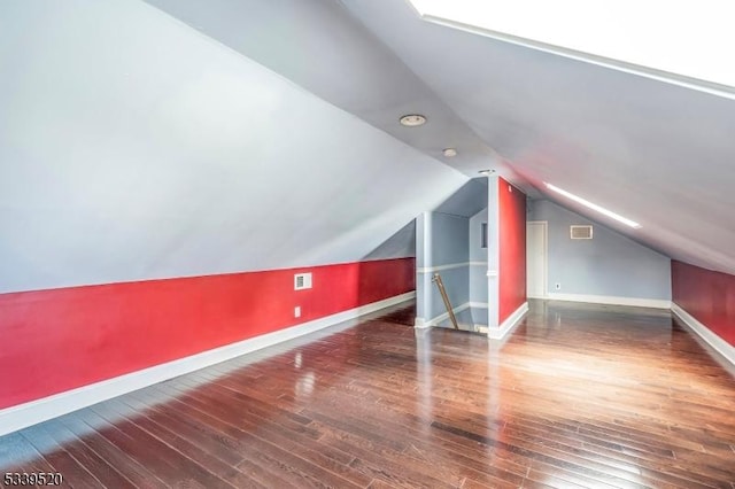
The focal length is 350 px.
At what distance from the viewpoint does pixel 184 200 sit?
2588 mm

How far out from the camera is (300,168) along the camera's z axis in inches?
116

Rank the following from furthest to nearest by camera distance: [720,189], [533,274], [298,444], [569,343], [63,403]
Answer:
[533,274]
[569,343]
[63,403]
[298,444]
[720,189]

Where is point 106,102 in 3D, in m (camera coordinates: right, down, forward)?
(-1.27, -0.69, 1.72)

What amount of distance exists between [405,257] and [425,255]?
1.91 m

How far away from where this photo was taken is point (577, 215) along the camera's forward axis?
25.1 ft

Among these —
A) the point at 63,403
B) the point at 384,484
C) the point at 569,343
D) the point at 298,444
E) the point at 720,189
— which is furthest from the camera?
the point at 569,343

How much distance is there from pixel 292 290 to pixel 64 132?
3.35 m

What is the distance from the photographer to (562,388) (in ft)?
10.4

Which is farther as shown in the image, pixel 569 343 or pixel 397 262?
pixel 397 262

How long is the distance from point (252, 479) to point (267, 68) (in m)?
2.27

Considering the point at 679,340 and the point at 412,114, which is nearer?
the point at 412,114

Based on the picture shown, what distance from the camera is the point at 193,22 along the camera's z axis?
4.97 ft

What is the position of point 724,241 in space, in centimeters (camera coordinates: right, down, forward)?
(237, -2, 235)

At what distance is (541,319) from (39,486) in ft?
20.2

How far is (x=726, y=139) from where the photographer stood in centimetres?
102

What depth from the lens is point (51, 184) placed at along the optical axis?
1954mm

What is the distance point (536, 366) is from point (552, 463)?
5.76 ft

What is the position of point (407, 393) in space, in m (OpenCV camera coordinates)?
(0.34, 1.29, 3.07)

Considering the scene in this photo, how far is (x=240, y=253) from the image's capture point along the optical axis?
3727mm

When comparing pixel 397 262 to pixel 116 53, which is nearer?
pixel 116 53

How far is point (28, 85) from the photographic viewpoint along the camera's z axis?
1.50 metres

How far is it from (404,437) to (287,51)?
2.42 meters
